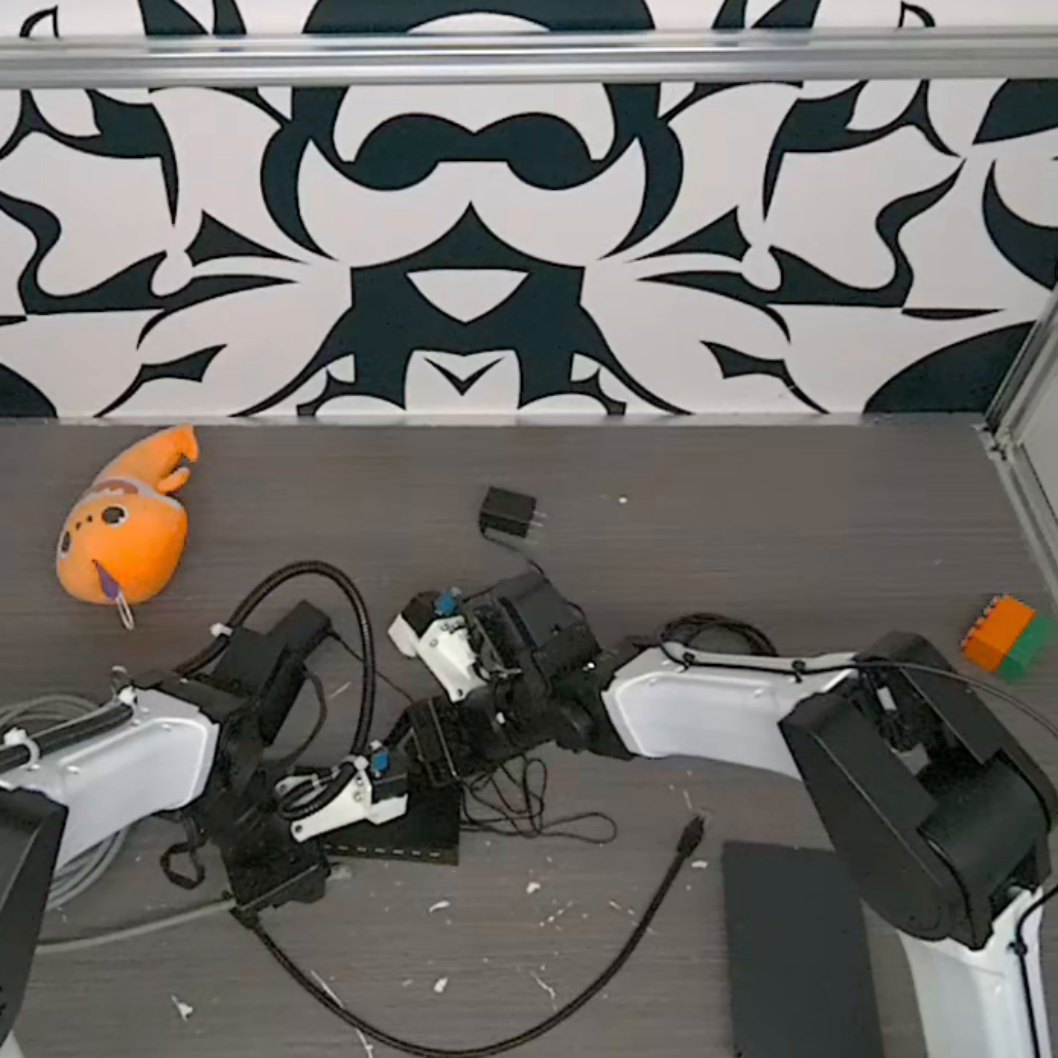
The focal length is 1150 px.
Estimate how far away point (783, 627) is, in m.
1.065
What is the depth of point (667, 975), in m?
0.873
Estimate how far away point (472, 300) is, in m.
1.174
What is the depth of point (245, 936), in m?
0.886
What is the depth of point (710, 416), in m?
1.293
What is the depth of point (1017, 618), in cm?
105.7
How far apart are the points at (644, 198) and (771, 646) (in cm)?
43.7
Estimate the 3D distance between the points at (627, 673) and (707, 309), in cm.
57.6
